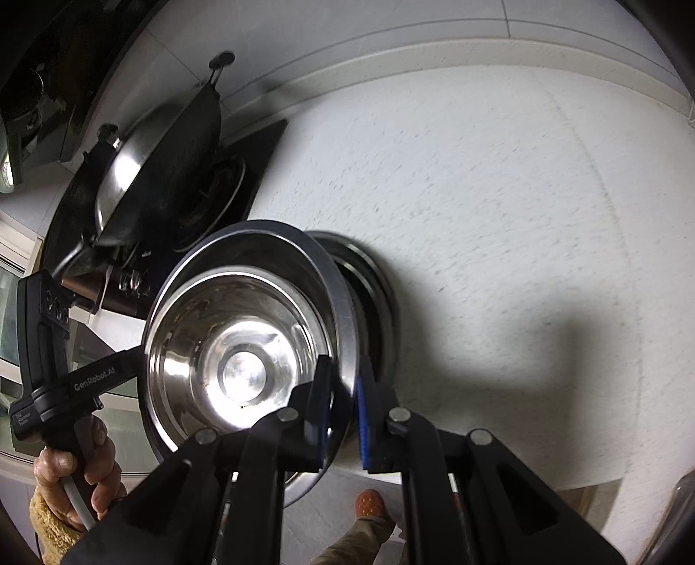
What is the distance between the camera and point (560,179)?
The camera is 17.5 cm from point (560,179).
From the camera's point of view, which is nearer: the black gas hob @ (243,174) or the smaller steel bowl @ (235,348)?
The smaller steel bowl, it seems.
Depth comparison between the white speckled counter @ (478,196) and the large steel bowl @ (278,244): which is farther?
The white speckled counter, by depth.
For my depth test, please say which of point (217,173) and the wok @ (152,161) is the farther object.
It's point (217,173).
